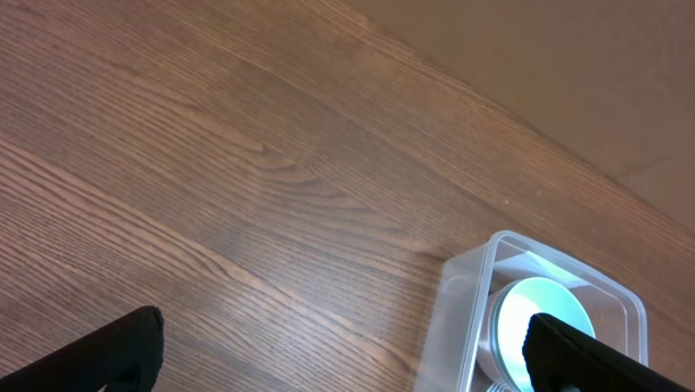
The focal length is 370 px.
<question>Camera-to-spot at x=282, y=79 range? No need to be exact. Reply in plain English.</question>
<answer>Measured from the camera, the spot at x=282, y=79 is 432 mm away.</answer>
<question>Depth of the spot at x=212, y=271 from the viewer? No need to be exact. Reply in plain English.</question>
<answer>Relative to the camera, the spot at x=212, y=271 sits at a depth of 340 mm.</answer>
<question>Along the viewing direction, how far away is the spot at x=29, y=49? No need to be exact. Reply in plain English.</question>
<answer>The z-distance from the camera to the spot at x=29, y=49 is 350 mm.</answer>
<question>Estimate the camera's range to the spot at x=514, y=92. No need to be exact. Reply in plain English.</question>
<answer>The z-distance from the camera to the spot at x=514, y=92 is 507 mm.</answer>
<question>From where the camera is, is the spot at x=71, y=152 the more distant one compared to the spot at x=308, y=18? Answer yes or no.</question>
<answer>no</answer>
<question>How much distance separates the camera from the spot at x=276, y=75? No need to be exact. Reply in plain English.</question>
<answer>Along the camera's viewing axis, the spot at x=276, y=75 is 431 mm out.</answer>
